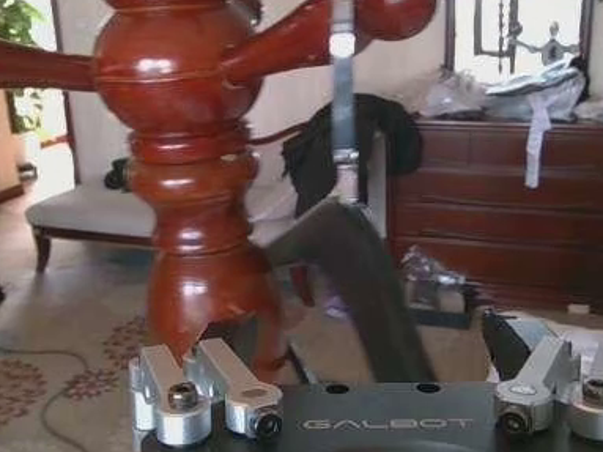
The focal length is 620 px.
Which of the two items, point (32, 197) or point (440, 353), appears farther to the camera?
point (32, 197)

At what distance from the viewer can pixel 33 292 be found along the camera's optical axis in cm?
332.4

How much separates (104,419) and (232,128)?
2201mm

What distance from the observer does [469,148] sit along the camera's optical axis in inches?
111.95

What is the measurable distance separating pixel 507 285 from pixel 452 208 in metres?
0.47

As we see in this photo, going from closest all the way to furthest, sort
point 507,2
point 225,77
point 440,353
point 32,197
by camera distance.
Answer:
1. point 225,77
2. point 440,353
3. point 507,2
4. point 32,197

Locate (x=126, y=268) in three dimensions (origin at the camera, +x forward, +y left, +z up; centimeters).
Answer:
(356.6, 97.8, -23.6)

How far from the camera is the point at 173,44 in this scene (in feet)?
0.98

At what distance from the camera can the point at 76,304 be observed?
10.384ft

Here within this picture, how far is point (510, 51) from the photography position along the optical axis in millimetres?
3048

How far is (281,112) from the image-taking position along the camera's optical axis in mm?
3614

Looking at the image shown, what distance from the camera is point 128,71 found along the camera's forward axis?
0.30 metres

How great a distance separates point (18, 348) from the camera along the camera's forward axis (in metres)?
2.79

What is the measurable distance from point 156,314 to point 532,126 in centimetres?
261.6

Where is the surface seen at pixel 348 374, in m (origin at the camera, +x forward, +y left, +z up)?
(2.483, -0.190, -0.583)

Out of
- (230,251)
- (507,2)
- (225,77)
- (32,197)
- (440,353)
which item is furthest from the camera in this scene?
(32,197)

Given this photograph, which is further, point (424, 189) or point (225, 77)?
point (424, 189)

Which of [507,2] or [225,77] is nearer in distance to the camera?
[225,77]

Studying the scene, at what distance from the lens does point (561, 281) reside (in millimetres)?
2908

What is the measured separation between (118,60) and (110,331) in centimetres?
277.6

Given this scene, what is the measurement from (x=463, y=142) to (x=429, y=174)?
22.8cm

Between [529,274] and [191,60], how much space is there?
2.91 meters

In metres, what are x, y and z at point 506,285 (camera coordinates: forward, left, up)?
(3.004, -1.003, -0.293)
